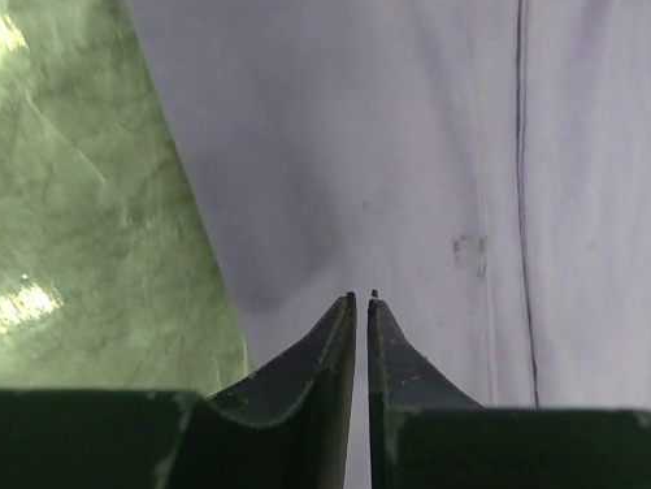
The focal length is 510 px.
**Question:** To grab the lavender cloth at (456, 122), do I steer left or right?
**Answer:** The answer is right.

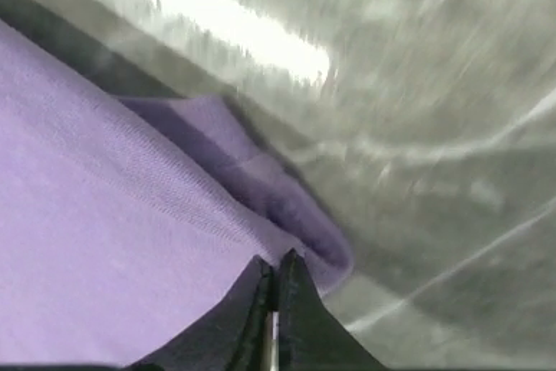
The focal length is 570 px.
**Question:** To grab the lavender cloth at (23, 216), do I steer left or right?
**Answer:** The answer is left.

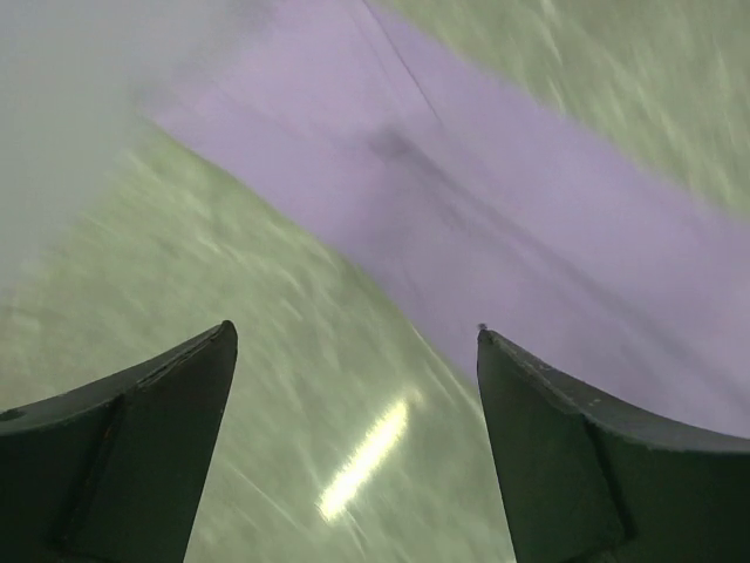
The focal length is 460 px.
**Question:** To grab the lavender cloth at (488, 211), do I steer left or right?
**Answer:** The answer is right.

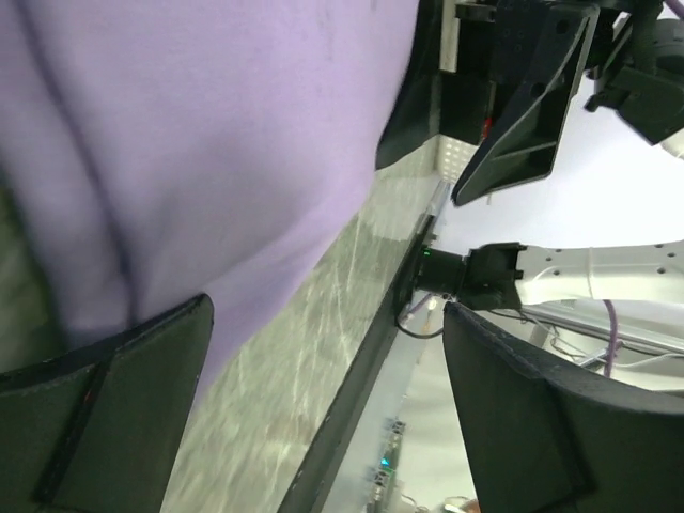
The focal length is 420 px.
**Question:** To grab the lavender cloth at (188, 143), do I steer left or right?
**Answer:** The answer is left.

